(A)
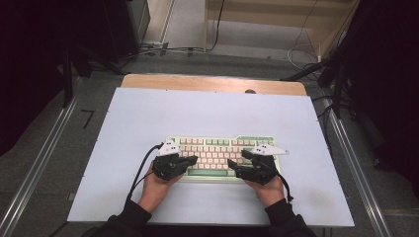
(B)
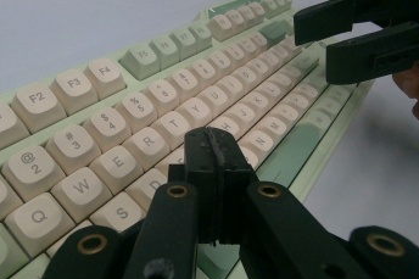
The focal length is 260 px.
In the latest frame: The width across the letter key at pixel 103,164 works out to sixteen millimetres.
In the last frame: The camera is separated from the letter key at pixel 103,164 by one hundred ten millimetres.
